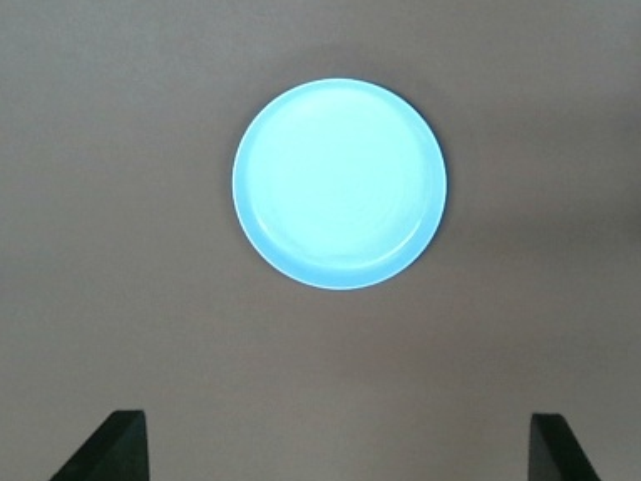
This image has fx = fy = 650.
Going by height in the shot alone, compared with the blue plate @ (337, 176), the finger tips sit lower.
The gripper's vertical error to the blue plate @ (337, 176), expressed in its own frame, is 0.051 m up.
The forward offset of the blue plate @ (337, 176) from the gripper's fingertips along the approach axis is 0.419 m.
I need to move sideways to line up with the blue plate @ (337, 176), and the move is 0.027 m to the left.
